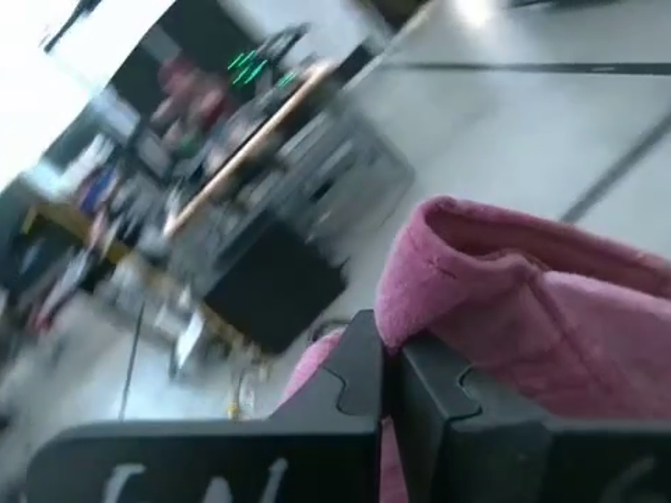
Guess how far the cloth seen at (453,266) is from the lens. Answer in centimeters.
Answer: ~9 cm
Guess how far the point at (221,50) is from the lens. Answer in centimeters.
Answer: ~321 cm
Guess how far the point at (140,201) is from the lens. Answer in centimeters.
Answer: ~295 cm
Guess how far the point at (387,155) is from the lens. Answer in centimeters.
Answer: ~286 cm
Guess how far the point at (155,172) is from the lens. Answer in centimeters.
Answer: ~292 cm
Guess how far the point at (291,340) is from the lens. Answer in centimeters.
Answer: ~245 cm
